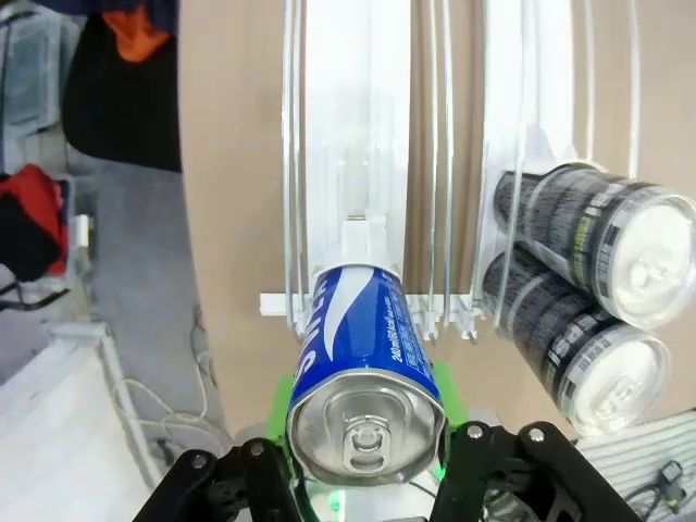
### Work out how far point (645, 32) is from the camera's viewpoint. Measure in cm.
approximately 20.3 centimetres

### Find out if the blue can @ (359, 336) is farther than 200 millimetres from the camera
no

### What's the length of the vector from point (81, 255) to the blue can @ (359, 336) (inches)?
approximately 53.3 inches

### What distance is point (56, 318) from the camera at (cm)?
approximately 130.0 centimetres

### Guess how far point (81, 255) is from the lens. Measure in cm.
approximately 110.7 centimetres

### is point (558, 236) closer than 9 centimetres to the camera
no

